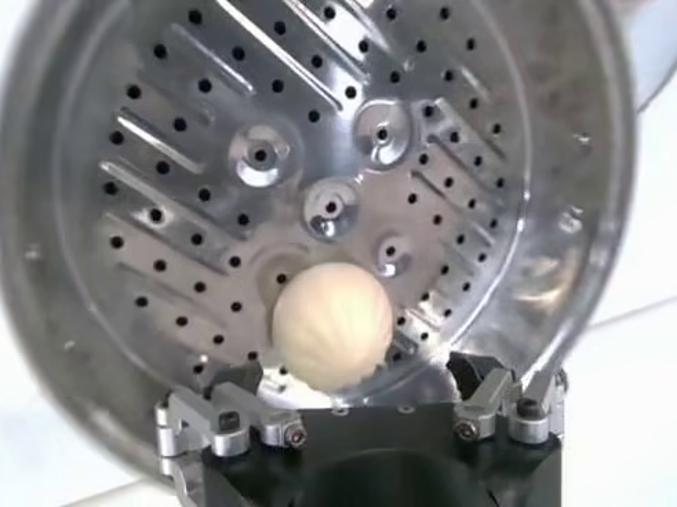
Find a bun. Give the pixel, then the depth in millimeters.
(330, 329), 234 millimetres
